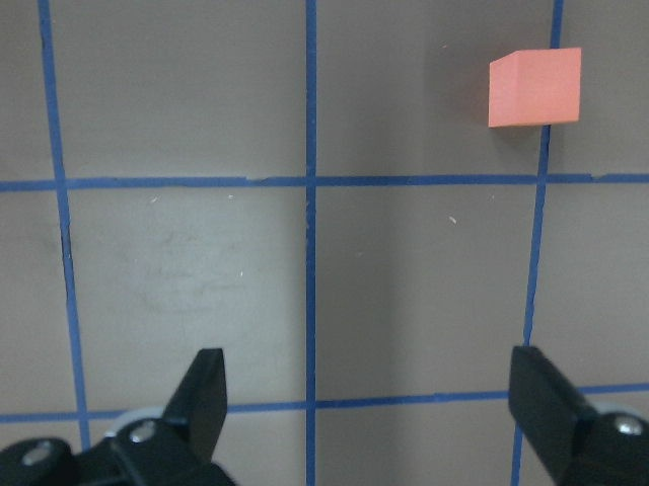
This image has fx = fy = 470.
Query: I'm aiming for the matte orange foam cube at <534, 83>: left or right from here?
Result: Going by the photo, right.
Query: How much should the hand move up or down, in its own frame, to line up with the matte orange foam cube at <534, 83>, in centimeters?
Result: Go 12.1 cm up.
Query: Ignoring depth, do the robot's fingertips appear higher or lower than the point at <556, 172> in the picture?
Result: In the picture, the robot's fingertips appear lower than the point at <556, 172>.
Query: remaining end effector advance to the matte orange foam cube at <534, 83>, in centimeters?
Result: Approx. 28.7 cm.
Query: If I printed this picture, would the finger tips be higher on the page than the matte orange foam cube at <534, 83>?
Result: No.
